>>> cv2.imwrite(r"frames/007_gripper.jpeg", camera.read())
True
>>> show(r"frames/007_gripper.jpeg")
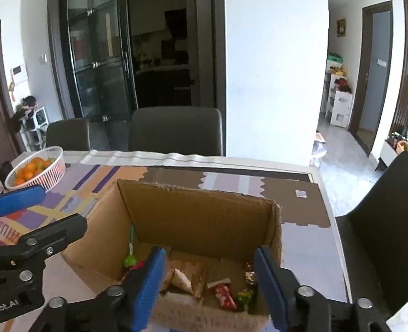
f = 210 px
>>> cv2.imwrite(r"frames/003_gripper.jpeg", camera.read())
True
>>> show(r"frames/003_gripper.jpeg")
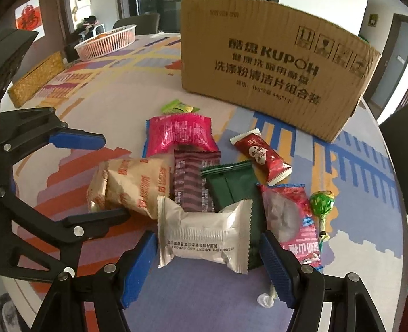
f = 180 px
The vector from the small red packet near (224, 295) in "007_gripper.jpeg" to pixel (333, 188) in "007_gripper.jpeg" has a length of 175 centimetres.
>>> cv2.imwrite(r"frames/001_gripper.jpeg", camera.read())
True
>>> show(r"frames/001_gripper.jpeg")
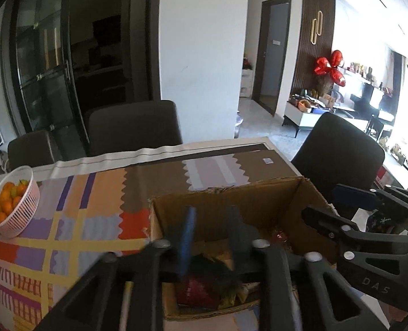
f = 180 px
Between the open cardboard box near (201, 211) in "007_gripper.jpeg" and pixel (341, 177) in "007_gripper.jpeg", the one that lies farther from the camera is pixel (341, 177) in "007_gripper.jpeg".
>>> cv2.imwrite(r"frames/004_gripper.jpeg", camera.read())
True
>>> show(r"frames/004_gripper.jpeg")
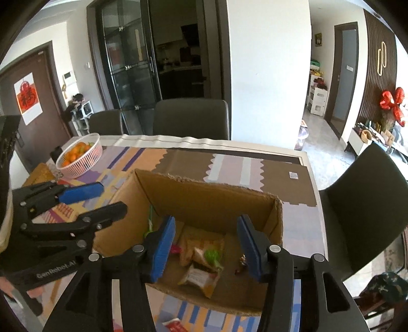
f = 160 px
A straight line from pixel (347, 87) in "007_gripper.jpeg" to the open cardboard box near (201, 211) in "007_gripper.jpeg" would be 353 centimetres long.
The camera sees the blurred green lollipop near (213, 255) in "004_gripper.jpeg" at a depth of 25 centimetres.
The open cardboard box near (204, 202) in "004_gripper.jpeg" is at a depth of 24 centimetres.
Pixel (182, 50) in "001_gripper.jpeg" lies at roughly 97 centimetres from the camera.
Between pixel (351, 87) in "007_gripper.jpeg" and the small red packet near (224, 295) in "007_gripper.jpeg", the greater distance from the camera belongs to pixel (351, 87) in "007_gripper.jpeg".
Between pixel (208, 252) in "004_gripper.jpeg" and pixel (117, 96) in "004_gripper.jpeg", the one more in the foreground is pixel (208, 252) in "004_gripper.jpeg".
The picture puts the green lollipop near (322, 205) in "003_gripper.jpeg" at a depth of 13 centimetres.
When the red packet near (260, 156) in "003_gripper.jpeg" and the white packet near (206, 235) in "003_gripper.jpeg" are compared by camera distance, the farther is the red packet.
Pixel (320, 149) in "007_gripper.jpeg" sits 169 centimetres from the camera.
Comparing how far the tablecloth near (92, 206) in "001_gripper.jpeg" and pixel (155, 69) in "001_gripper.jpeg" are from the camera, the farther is pixel (155, 69) in "001_gripper.jpeg".
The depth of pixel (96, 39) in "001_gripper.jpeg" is 212 centimetres.
